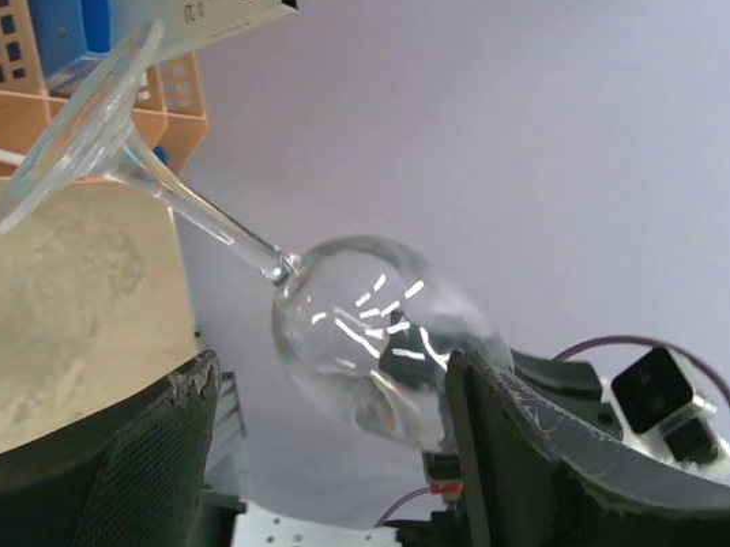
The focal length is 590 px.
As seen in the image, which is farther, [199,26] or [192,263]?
[192,263]

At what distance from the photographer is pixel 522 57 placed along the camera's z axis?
0.65 metres

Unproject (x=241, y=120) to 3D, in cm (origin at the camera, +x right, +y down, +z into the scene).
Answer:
(-16.0, -20.0, 76.1)

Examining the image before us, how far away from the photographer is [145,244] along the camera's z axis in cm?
69.8

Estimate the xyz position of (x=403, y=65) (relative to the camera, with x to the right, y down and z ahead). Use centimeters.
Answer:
(4.7, -24.8, 69.1)

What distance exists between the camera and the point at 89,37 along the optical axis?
16.60 inches

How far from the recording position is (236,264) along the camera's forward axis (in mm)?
799

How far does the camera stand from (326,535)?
1.836 feet

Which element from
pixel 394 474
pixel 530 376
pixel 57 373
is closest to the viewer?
pixel 530 376

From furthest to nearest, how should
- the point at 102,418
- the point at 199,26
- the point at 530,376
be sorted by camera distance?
the point at 199,26
the point at 530,376
the point at 102,418

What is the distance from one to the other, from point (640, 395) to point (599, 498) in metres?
0.30

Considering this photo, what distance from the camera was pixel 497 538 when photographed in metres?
0.11

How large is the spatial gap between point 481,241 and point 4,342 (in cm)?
49.9

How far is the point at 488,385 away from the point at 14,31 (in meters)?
0.49

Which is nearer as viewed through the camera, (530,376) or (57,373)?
(530,376)

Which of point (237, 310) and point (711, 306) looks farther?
point (237, 310)

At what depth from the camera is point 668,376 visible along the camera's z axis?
32.0 cm

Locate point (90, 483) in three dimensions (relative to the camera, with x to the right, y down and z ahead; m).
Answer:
(-0.037, 0.028, 0.080)

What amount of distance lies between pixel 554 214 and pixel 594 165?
6.9 centimetres

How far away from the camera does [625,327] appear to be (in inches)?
26.51

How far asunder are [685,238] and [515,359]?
0.45m

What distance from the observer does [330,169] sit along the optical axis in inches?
29.10

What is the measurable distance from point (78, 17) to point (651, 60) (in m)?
0.55
